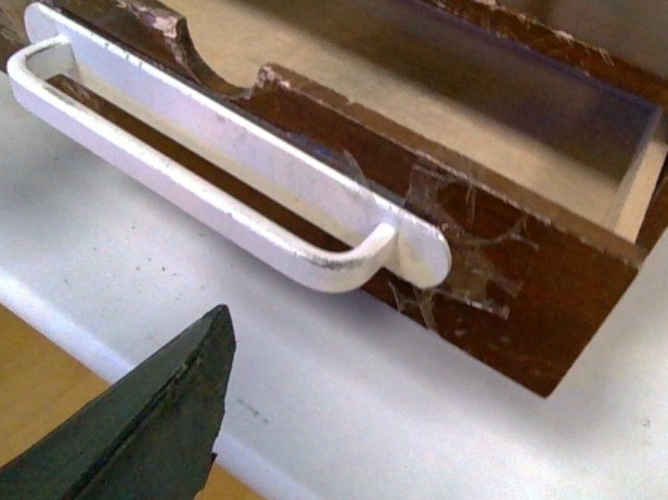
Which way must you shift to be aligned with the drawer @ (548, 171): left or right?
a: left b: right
b

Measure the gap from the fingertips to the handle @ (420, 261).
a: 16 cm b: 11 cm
b

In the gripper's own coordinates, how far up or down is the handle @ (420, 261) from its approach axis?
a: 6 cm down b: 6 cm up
a

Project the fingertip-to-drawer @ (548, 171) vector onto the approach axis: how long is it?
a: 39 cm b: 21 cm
b

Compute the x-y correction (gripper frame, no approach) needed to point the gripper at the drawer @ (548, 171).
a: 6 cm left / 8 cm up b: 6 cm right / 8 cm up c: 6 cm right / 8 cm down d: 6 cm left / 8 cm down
c

